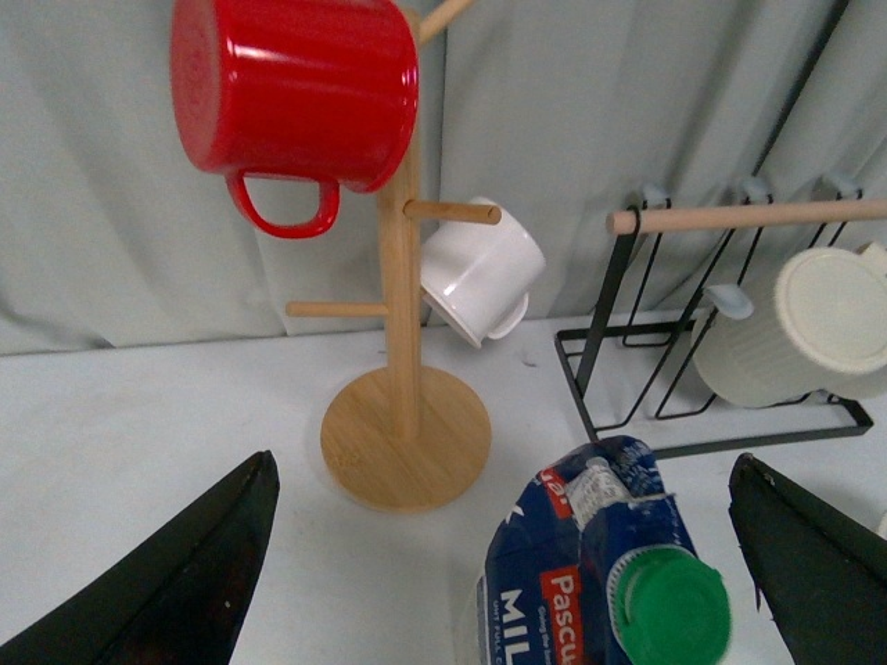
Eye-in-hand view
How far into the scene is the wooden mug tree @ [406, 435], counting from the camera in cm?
39.5
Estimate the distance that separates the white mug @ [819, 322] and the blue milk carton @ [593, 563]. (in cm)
21.7
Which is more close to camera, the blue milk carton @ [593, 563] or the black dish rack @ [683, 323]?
blue milk carton
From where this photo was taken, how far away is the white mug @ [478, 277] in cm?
31.4
